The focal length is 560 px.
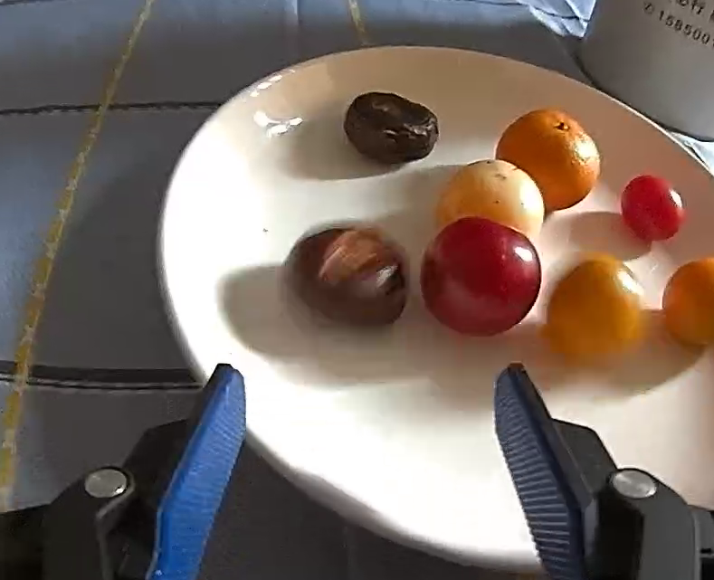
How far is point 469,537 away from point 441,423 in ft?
0.176

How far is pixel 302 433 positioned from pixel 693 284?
0.503ft

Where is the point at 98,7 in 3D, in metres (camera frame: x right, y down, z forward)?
(-0.198, -0.208, 0.348)

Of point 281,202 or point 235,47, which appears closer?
point 281,202

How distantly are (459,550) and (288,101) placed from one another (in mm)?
200

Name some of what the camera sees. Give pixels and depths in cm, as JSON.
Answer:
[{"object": "white plate", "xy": [341, 432], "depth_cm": 16.1}, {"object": "small orange", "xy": [595, 309], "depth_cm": 17.5}]

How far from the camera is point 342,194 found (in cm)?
23.5

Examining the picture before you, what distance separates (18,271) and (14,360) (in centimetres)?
4.3

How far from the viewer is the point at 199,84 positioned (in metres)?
0.294

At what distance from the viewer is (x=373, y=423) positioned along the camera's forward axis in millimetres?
169

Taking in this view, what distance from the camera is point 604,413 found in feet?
0.591

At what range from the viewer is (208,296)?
0.573 ft

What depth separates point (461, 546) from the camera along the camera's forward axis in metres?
0.119

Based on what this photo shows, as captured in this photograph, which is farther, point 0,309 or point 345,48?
point 345,48

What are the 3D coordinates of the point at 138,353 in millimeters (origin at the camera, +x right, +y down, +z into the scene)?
(-76, 23, 184)

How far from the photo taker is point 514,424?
0.104m

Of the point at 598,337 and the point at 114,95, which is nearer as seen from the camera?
the point at 598,337

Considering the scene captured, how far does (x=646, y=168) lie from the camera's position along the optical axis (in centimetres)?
25.8
